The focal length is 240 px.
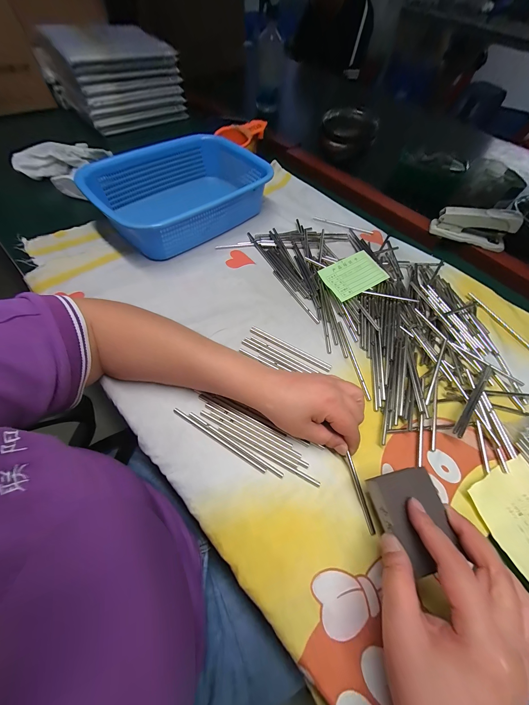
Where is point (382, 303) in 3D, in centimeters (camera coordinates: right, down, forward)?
(18.0, -7.4, 36.7)

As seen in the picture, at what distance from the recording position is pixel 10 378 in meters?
0.180

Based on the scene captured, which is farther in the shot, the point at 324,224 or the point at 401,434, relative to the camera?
the point at 324,224

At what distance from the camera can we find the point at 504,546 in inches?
8.97

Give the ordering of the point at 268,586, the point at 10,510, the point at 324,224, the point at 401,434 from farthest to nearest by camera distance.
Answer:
the point at 324,224 → the point at 401,434 → the point at 268,586 → the point at 10,510

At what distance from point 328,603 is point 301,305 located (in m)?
0.330

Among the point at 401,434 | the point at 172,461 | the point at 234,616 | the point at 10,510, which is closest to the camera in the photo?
the point at 10,510

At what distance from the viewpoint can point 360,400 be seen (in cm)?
26.5

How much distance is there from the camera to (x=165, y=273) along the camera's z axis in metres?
0.384

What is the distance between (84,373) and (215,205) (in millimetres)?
293

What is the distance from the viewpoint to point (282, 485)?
0.800 feet

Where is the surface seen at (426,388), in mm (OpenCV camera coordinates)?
(206, 46, 307)

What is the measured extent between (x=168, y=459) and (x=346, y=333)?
10.92 inches

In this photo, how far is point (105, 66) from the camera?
513mm

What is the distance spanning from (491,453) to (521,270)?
33.7 cm

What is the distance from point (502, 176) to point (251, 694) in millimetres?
891

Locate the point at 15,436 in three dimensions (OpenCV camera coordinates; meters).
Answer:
(-0.184, 0.062, 0.178)

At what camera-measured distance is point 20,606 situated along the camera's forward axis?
15.3 centimetres

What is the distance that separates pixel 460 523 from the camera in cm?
19.8

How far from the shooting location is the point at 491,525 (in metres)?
0.236

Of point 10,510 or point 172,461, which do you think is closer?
point 10,510

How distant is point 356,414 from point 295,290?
0.214m

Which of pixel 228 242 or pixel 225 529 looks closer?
pixel 225 529
